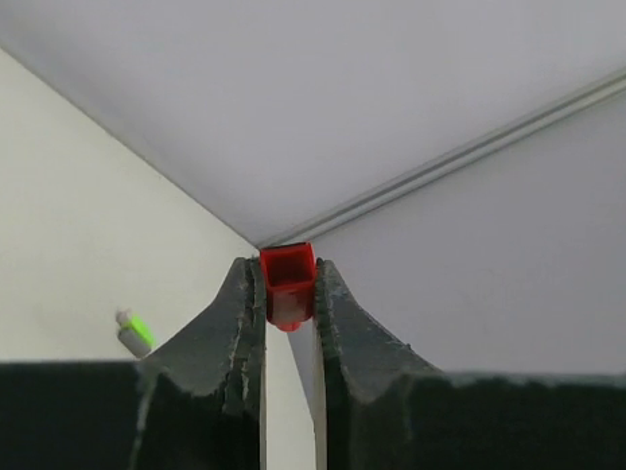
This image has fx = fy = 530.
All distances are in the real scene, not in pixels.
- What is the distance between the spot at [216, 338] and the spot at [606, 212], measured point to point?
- Approx. 83.1 centimetres.
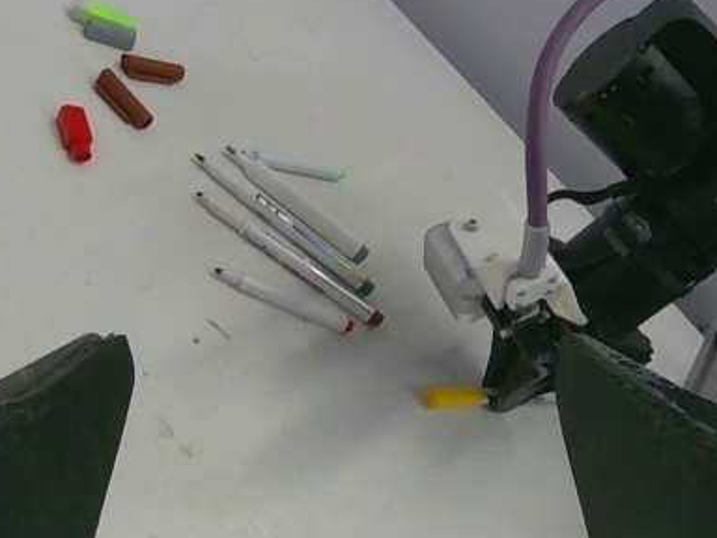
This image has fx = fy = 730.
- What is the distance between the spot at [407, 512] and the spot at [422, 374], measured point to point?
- Approx. 9.4 centimetres.
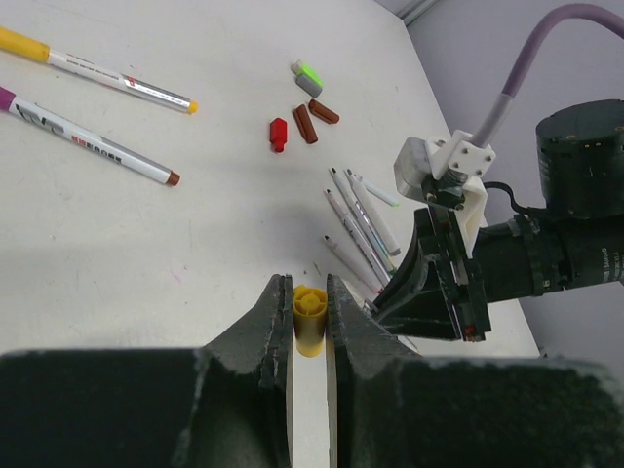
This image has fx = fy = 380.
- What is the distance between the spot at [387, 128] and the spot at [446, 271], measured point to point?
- Approx. 34.1 centimetres.
